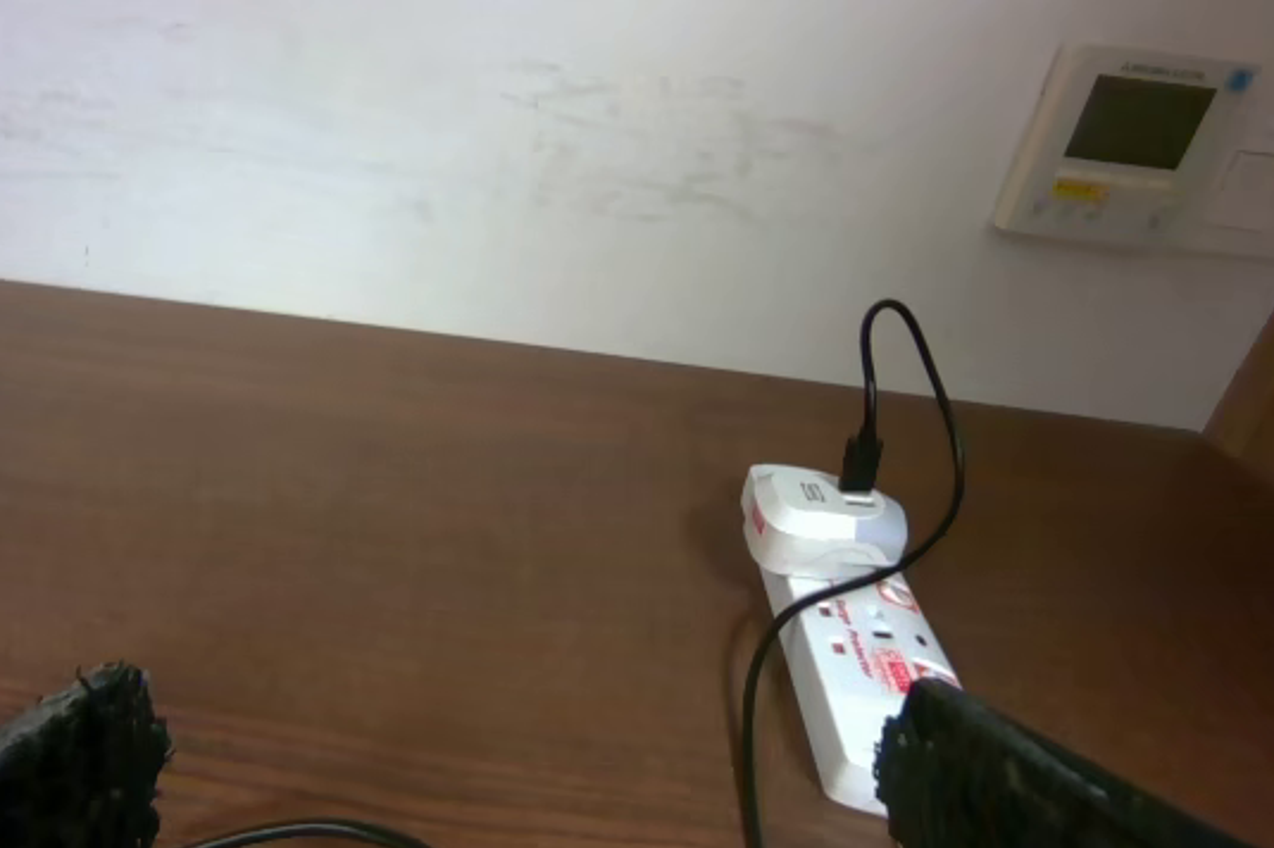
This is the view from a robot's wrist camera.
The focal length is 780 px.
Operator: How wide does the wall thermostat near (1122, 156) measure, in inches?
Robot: 5.5in
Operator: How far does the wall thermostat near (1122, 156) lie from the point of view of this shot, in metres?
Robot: 0.533m
